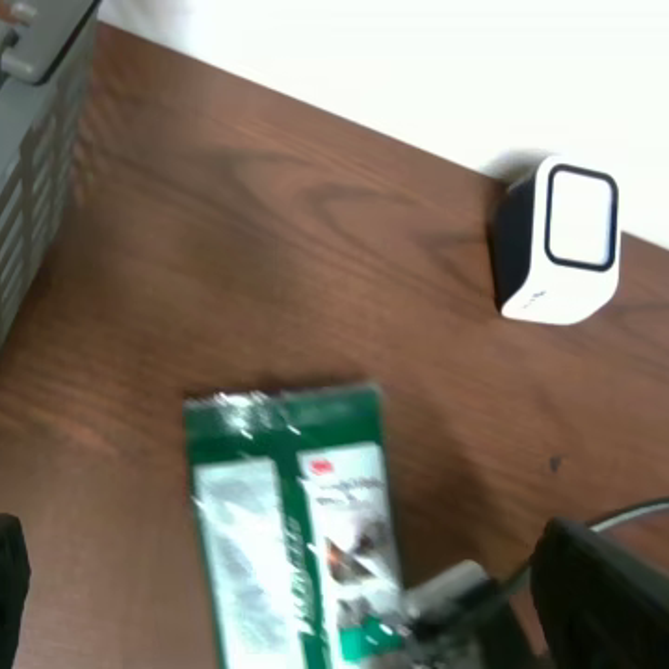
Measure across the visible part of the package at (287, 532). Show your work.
Real span ≈ 13.2 cm
Edges: (202, 543), (390, 520)
Apparent span = √((390 - 202)² + (543 - 520)²) = 189 px
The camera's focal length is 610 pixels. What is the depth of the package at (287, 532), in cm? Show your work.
Depth = focal length · real span / apparent span = 610 · 13.2 / 189 = 42.6 cm
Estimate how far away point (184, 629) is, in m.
0.373
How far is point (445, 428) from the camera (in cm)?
47.8
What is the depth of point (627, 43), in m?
0.441
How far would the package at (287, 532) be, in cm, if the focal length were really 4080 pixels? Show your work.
Depth = focal length · real span / apparent span = 4080 · 13.2 / 189 = 285.0 cm
